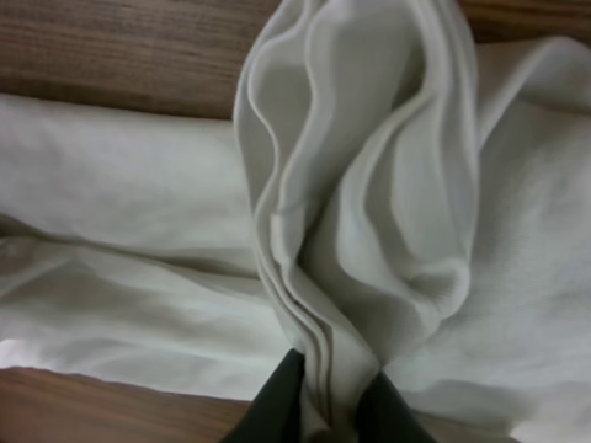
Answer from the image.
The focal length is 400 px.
Query: Can you estimate how far the surface at x=209, y=250 is from the surface at x=5, y=101? Measure in inches.
Result: 3.4 inches.
Query: The surface at x=562, y=198 and the surface at x=251, y=51: distance? Measure in inches.
Result: 3.7 inches.
Query: Estimate the camera's range to the surface at x=138, y=158. Measure in inches.
Result: 5.5 inches.
Query: Tell me the distance from the camera to the surface at x=5, y=101. Measure in inches.
Result: 5.8 inches.
Query: Out of the surface at x=209, y=250 and the surface at x=251, y=51, which is closer in?
Result: The surface at x=251, y=51.
Query: Find the depth of the surface at x=32, y=228. Measure in inches.
Result: 6.6 inches.
Query: How much distance separates the camera from the surface at x=520, y=137? Measure in inches.
Result: 4.0 inches.
Query: If I drew a straight line from the surface at x=520, y=137 to the surface at x=138, y=158, how long would it be? Measure in inches.
Result: 4.7 inches.
